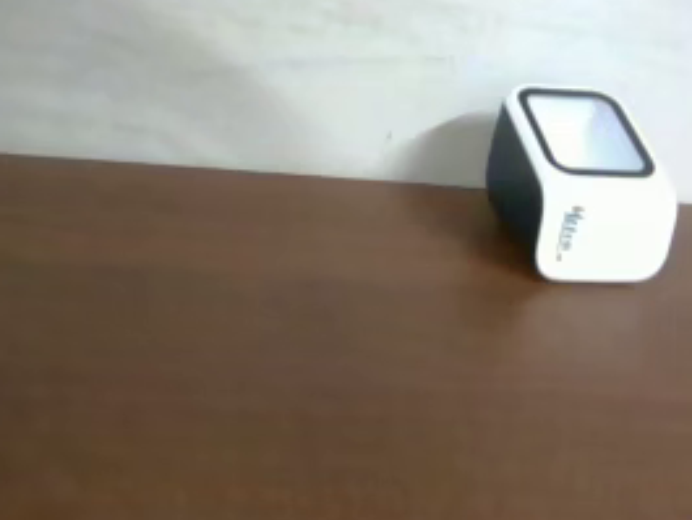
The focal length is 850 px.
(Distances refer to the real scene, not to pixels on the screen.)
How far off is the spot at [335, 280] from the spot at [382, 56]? 18.7 centimeters.
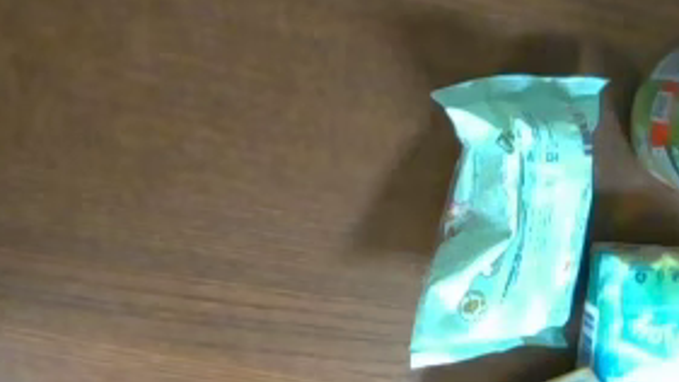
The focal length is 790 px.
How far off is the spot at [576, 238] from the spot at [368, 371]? 11.4 centimeters.
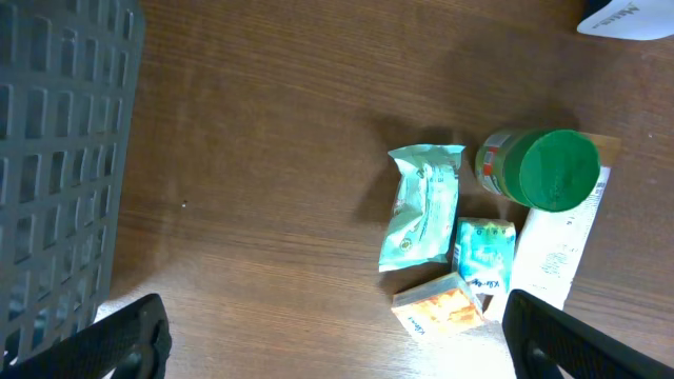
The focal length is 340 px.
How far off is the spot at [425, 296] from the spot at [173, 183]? 27.4 centimeters.
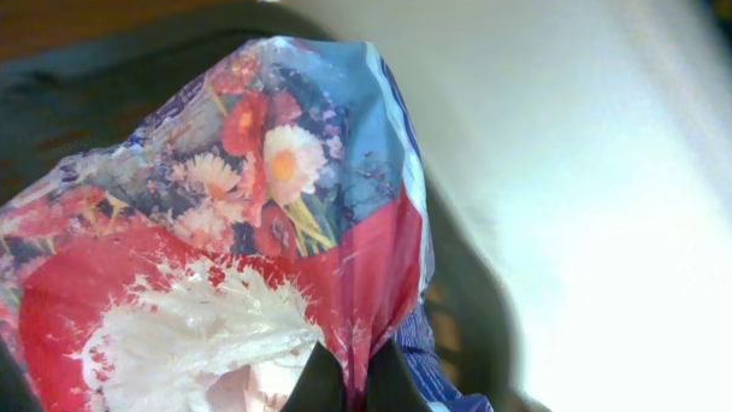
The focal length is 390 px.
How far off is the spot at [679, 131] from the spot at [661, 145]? 1.6 centimeters.
